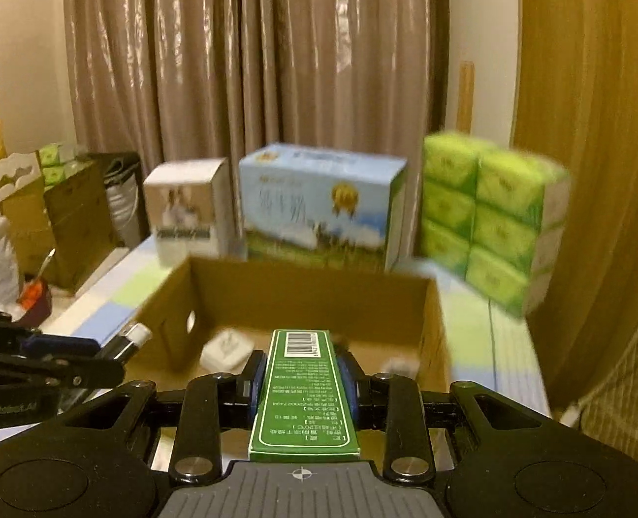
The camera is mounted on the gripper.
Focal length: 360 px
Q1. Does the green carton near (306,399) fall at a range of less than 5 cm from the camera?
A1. No.

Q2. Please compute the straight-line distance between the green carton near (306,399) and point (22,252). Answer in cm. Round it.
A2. The distance is about 139 cm.

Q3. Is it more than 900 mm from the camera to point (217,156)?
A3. Yes.

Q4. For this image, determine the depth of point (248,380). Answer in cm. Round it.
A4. It's roughly 10 cm from the lens.

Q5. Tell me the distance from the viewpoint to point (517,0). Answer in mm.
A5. Approximately 448 mm.

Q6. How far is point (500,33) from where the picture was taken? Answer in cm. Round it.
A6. Close to 56 cm.

